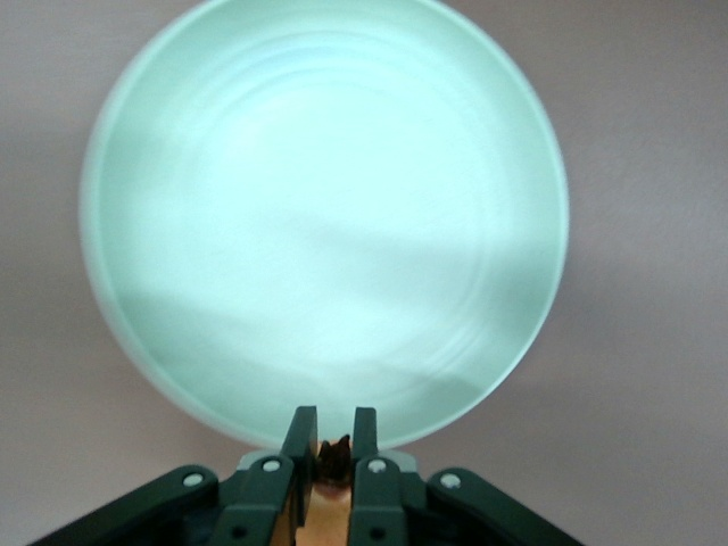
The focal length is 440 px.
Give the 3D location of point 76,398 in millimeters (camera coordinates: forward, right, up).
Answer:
(255, -170, -73)

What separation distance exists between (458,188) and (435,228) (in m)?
0.02

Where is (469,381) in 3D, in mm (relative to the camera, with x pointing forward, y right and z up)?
(232, 54, -56)

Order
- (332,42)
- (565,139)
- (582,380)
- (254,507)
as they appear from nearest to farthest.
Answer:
(254,507) → (332,42) → (565,139) → (582,380)

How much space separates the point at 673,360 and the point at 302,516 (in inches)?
9.13

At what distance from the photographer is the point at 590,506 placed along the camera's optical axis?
0.27 meters

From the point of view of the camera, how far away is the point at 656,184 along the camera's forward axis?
229 mm

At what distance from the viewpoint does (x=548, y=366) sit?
0.825ft

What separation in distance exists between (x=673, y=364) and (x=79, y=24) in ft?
1.19

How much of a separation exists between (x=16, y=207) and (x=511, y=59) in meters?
0.27

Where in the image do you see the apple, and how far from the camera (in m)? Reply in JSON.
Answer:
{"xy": [333, 456], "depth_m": 0.145}

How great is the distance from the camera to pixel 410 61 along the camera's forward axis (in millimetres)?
205

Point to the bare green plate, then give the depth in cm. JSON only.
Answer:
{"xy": [324, 217], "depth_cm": 22.7}

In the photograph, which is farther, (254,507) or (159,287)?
(159,287)

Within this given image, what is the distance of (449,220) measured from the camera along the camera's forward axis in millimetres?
227

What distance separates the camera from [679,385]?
25.4 cm

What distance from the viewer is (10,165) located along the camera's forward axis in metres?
0.23

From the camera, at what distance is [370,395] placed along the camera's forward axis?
9.63 inches

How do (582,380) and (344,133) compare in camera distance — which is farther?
(582,380)
